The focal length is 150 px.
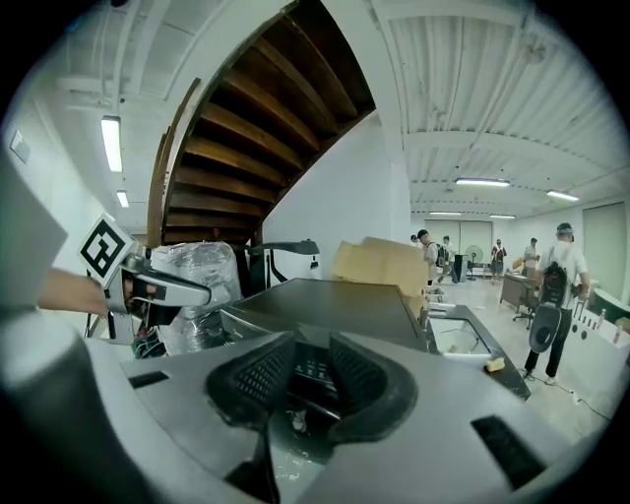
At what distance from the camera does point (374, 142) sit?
123.4 cm

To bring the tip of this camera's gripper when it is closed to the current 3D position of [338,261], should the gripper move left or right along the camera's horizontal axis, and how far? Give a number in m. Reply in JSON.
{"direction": "right", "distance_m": 0.149}

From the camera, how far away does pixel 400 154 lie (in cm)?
155.9

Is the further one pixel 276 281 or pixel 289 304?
pixel 276 281

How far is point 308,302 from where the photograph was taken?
51.2 centimetres

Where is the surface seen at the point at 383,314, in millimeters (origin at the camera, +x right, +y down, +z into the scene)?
(196, 164, 390)

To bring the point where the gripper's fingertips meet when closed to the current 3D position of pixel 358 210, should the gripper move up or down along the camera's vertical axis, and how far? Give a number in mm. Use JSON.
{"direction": "up", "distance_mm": 520}

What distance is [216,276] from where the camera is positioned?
0.809m

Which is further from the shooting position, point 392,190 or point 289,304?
point 392,190

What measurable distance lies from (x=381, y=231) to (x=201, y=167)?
175.3 centimetres

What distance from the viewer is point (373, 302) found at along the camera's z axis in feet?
1.616

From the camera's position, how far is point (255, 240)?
2.119 meters

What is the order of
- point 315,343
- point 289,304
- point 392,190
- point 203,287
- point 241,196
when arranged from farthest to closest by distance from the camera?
1. point 241,196
2. point 392,190
3. point 289,304
4. point 315,343
5. point 203,287

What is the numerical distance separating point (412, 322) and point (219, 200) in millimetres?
1842

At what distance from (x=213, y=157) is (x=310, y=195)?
1.014 m

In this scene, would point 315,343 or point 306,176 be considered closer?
point 315,343

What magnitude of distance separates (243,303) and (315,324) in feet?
0.913

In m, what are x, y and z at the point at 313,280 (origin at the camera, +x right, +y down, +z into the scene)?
(-0.009, 0.134, 0.864)

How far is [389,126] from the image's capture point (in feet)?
3.892

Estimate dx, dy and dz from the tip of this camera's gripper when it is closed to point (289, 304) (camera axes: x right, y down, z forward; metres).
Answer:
(-0.079, 0.109, 0.383)

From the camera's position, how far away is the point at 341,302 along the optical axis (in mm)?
506

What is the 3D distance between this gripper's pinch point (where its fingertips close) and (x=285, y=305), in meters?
0.399

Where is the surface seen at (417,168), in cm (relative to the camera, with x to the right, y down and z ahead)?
(202.0, -174.1, 232.3)

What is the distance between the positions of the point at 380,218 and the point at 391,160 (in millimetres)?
633

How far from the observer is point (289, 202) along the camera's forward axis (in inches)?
67.38

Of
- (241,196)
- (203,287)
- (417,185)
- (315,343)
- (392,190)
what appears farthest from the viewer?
(417,185)

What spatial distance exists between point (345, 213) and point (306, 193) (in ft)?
1.653
